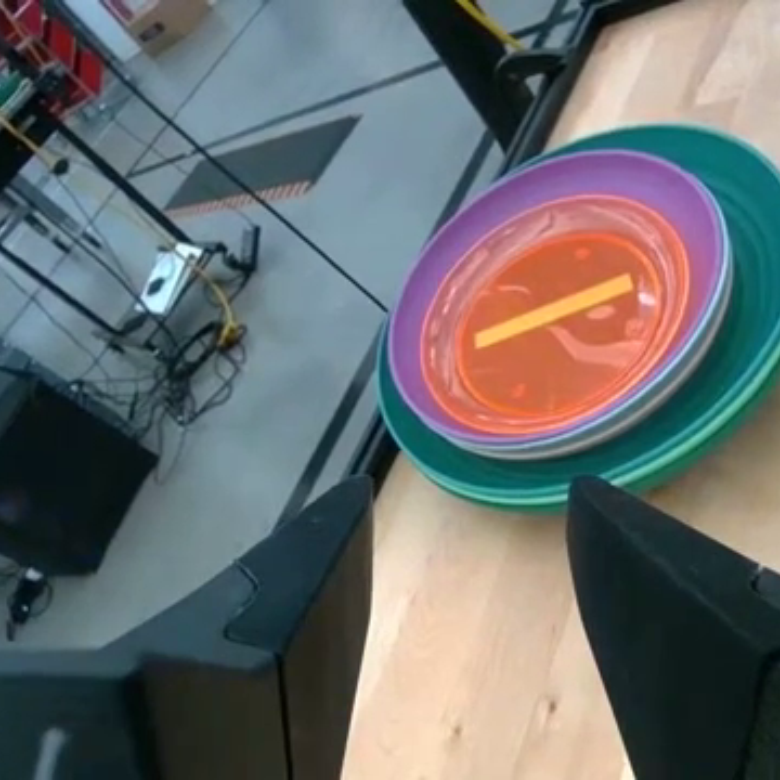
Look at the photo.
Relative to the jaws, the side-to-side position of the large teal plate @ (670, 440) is four inches to the right.
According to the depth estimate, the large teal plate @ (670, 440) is thirteen inches from the camera.
